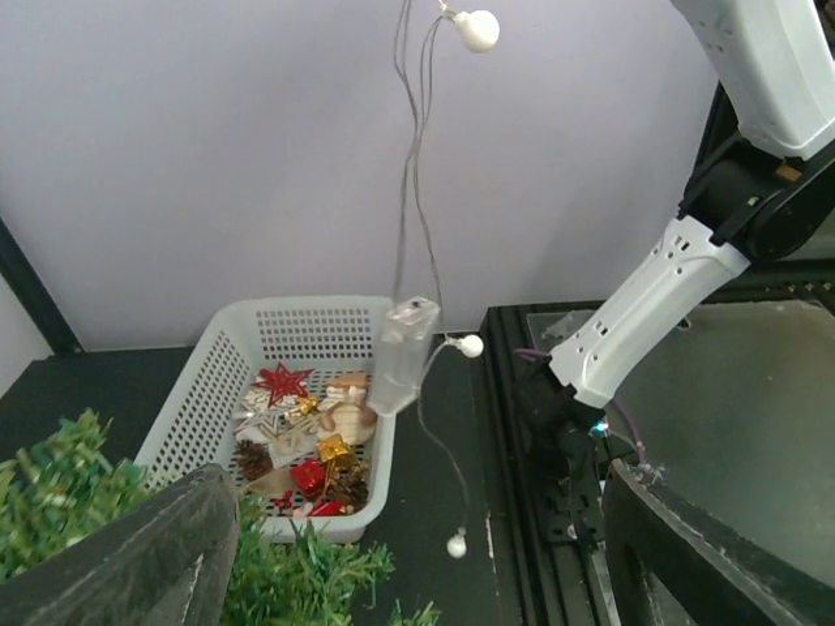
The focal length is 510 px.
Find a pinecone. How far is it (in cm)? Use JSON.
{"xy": [253, 455], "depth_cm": 60.6}
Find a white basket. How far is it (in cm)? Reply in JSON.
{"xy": [326, 333], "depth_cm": 74.8}
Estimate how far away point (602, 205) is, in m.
0.759
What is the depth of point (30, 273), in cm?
79.1
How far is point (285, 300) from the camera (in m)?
0.731
